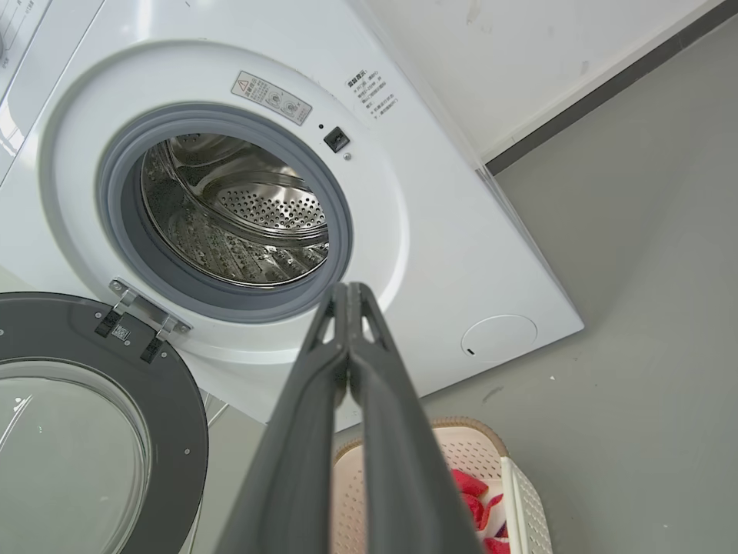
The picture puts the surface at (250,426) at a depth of 1088 mm.
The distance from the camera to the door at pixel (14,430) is 428 mm.
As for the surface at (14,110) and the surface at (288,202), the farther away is the surface at (288,202).
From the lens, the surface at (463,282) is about 531 mm away.
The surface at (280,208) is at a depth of 889 mm.
